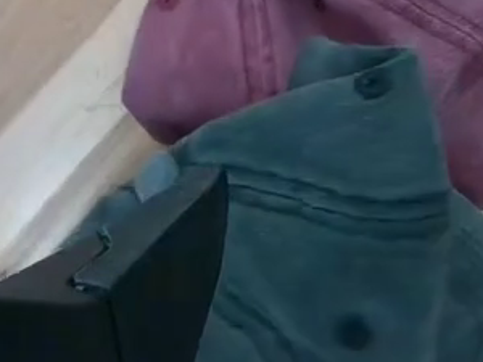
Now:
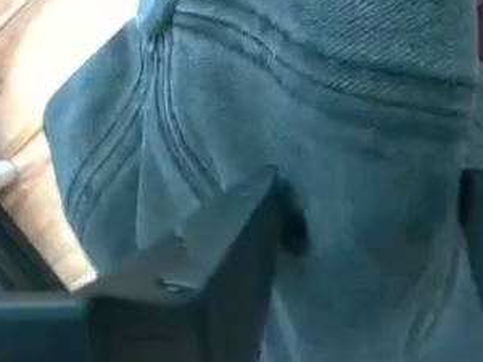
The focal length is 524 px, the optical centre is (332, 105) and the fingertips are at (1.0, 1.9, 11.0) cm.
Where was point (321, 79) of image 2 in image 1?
[371, 216]
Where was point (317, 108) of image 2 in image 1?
[370, 236]
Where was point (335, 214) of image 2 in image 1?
[392, 303]
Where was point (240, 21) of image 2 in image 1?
[258, 183]
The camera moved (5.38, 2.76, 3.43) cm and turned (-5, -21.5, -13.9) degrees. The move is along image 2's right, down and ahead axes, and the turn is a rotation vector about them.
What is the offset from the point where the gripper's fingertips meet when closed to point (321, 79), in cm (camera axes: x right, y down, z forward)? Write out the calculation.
In image 1: (371, 216)
Lens distortion: small
Without the rotation = (371, 216) rotated by (5, 21.5, 13.9) degrees = (554, 209)
Shift in x = 554 - 321 = 233 px
Pixels from centre = 554 - 332 = 222 px
Depth = (focal length * move right - pixels from centre * move ahead) / shift = (524 * 5.38 - 222 * 3.43) / 233 = (2819.12 - 761.46) / 233 = 2057.66 / 233 = 8.8 cm
Right of the camera = (x - centre x) * depth / focal length = (321 - 332) * 8.8 / 524 = -0.2 cm
Down from the camera = (y - centre y) * depth / focal length = (79 - 105) * 8.8 / 524 = -0.4 cm
From the fingertips = (right, down, depth) - fingertips = (-0.2, -0.4, 8.8) - (1.0, 1.9, 11.0) = (-1.2, -2.3, -2.2) cm
If I closed now, would that point be between the fingertips? no
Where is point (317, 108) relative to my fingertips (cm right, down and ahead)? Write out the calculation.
In image 1: (370, 236)
Lens distortion: small
Without the rotation = (370, 236) rotated by (5, 21.5, 13.9) degrees = (547, 229)
Shift in x = 547 - 317 = 230 px
Pixels from centre = 547 - 332 = 215 px
Depth = (focal length * move right - pixels from centre * move ahead) / shift = (524 * 5.38 - 215 * 3.43) / 230 = (2819.12 - 737.45) / 230 = 2081.67 / 230 = 9.1 cm
Right of the camera = (x - centre x) * depth / focal length = (317 - 332) * 9.1 / 524 = -0.3 cm
Down from the camera = (y - centre y) * depth / focal length = (108 - 105) * 9.1 / 524 = 0.1 cm
From the fingertips = (right, down, depth) - fingertips = (-0.3, 0.1, 9.1) - (1.0, 1.9, 11.0) = (-1.3, -1.8, -1.9) cm
If I closed now, would that point be between the fingertips? no
